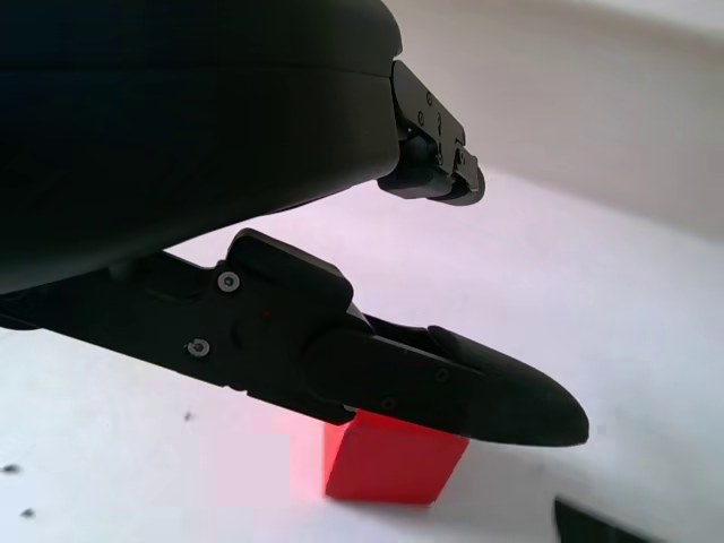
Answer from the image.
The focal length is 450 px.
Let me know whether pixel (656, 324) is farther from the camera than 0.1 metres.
Yes
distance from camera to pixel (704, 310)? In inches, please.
Close to 12.5 inches.
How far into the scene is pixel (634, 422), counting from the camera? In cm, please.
Close to 23.5 centimetres.
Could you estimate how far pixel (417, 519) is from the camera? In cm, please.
That's 18.0 centimetres.
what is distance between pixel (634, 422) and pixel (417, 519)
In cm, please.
It's about 13.6 centimetres.
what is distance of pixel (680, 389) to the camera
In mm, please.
Roughly 258 millimetres from the viewpoint.
